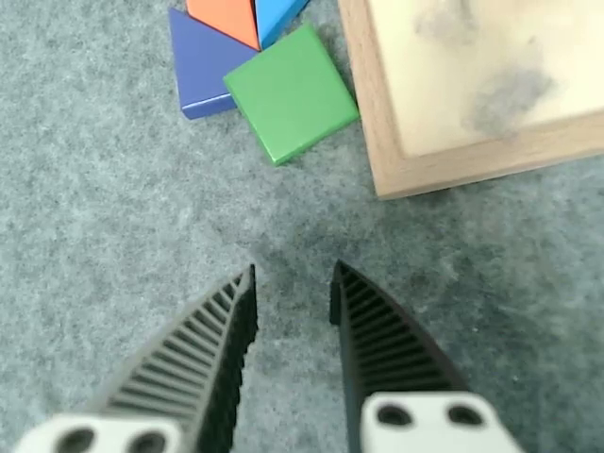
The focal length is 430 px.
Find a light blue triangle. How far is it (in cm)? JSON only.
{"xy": [276, 14], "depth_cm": 15.6}
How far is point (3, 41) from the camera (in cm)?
19.7
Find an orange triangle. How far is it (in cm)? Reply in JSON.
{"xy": [231, 18], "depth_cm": 16.1}
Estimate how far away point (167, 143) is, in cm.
16.5
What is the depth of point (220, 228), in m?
0.155
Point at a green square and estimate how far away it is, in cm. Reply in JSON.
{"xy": [290, 92], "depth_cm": 14.3}
